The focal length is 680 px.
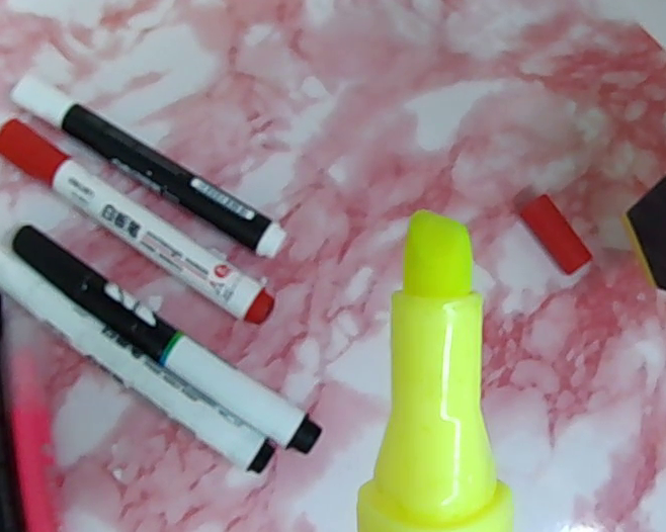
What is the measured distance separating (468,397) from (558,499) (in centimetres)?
24.7

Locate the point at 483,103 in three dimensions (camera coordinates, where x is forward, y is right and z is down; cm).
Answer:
(33.6, 7.5, -8.3)

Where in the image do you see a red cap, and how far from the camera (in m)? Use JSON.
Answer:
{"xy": [554, 233], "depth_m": 0.303}

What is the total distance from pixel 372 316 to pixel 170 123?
0.125 metres

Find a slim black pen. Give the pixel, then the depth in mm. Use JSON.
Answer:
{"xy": [1, 452], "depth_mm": 227}

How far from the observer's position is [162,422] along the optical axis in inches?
10.08

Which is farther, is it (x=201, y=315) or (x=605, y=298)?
(x=605, y=298)

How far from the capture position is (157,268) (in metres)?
0.276

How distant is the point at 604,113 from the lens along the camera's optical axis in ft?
1.153

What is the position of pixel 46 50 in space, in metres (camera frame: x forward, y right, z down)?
(0.301, -0.144, -0.104)

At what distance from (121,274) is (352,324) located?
0.323ft

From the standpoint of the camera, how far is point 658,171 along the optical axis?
34.5cm

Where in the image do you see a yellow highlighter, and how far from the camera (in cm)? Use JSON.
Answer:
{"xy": [430, 370], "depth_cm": 5.8}

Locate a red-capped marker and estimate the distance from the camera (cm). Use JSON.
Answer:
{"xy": [133, 218], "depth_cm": 26.4}

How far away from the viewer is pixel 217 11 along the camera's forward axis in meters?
0.326

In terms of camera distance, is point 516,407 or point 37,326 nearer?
point 37,326

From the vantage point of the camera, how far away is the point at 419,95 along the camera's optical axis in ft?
1.082

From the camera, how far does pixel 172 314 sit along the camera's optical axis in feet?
0.889

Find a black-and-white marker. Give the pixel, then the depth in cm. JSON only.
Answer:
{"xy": [147, 166], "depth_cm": 27.6}

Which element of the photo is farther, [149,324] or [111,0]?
[111,0]

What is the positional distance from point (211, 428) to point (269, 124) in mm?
140

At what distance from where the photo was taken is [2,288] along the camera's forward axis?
10.21 inches

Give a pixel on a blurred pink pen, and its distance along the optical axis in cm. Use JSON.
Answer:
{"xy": [48, 511], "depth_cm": 22.4}
